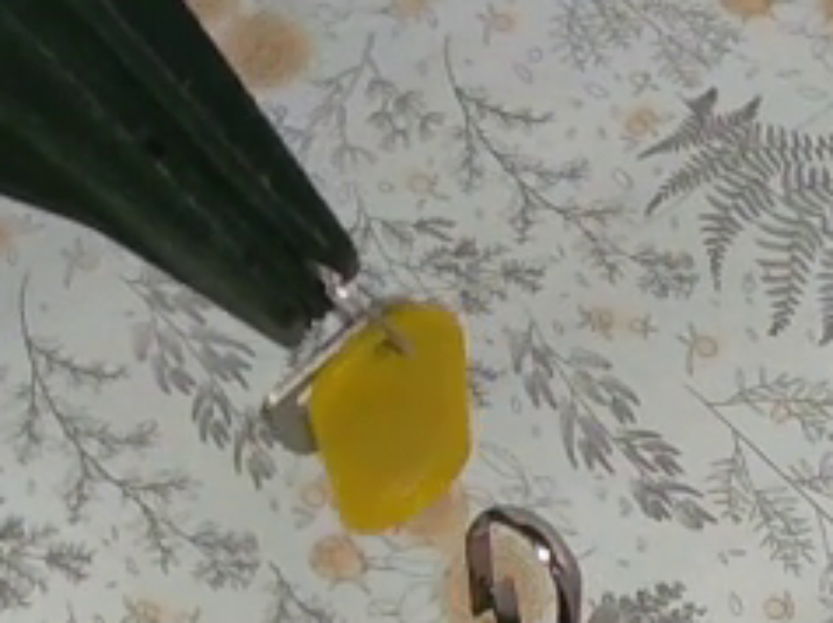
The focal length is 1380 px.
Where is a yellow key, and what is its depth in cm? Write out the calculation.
Location: (390, 418)
Opposite edges: (320, 461), (467, 347)
Apparent span = √((467 - 320)² + (461 - 347)²) = 186 px
Actual span ≈ 2.4 cm
Distance from the camera = focal length × actual span / apparent span = 1380 × 2.4 / 186 = 17.8 cm
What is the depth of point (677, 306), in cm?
53.6
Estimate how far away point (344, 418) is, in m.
0.16
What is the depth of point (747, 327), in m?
0.53
